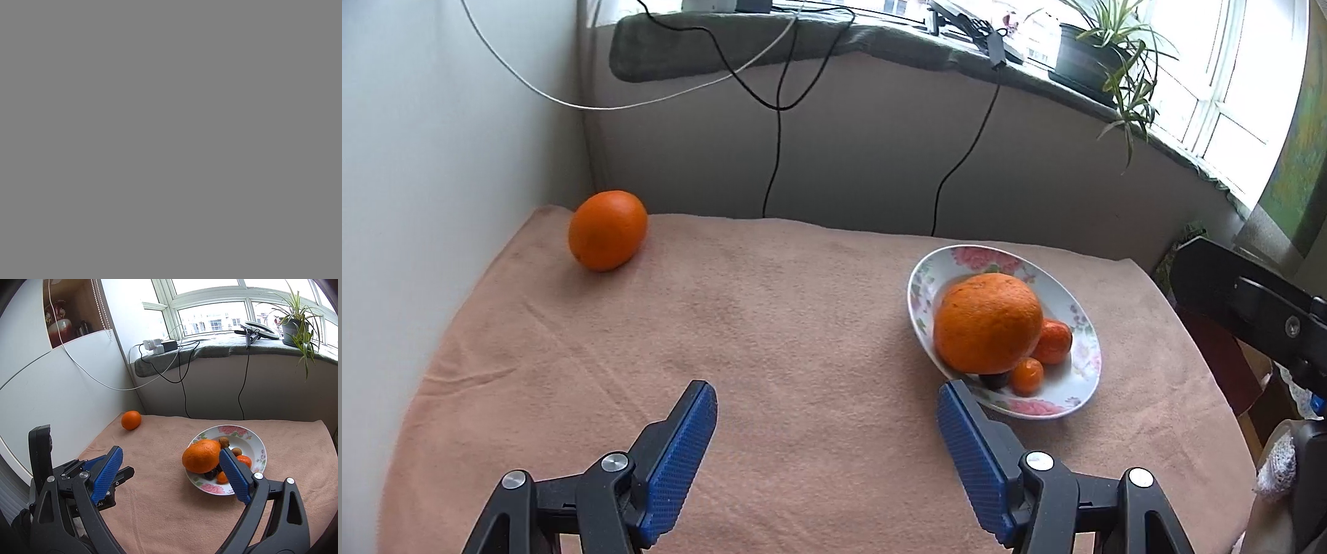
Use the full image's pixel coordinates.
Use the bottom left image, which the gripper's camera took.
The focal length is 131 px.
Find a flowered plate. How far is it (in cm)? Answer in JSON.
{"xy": [250, 446], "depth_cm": 24.5}
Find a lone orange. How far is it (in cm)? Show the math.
Pixel: (131, 420)
Opposite edges: (131, 410), (131, 430)
Size in pixels = 430 - 410 = 20 px
True size ~ 6.8 cm
Distance = focal length * true size / size in pixels = 131 * 6.8 / 20 = 44.5 cm
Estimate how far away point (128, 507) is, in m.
0.216
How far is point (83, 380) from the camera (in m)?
0.390
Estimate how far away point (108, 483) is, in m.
0.077
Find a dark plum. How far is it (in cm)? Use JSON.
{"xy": [211, 474], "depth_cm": 22.6}
